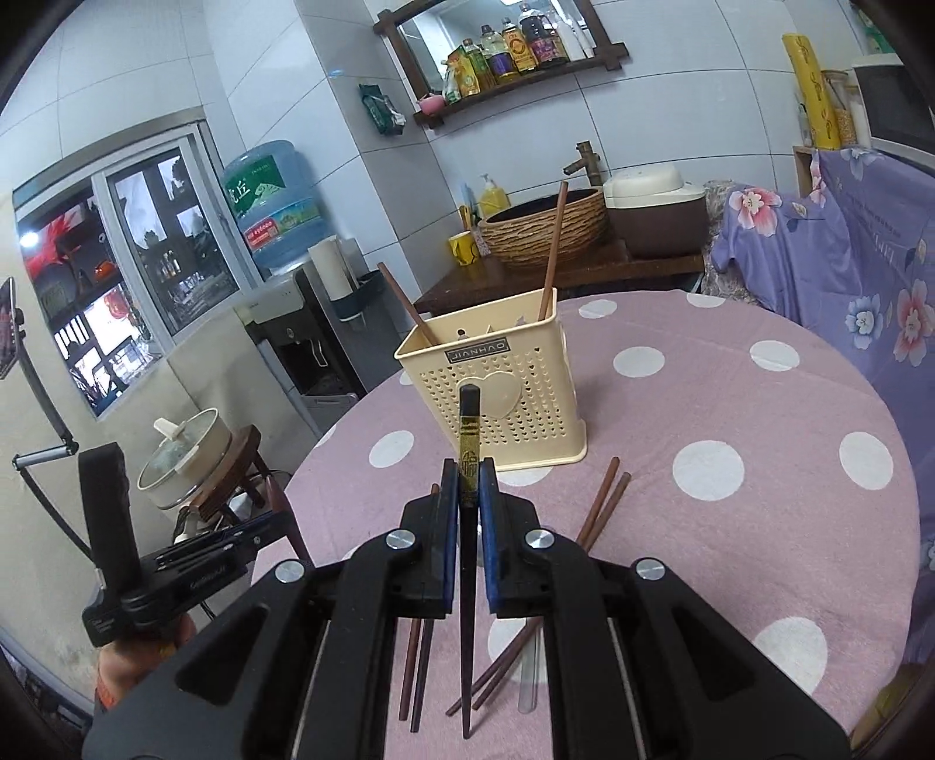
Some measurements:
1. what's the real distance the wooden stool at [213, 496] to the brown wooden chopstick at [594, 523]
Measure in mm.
around 617 mm
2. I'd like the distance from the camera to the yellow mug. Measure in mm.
around 1166 mm
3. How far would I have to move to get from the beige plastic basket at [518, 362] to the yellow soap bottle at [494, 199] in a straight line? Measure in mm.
around 1038 mm
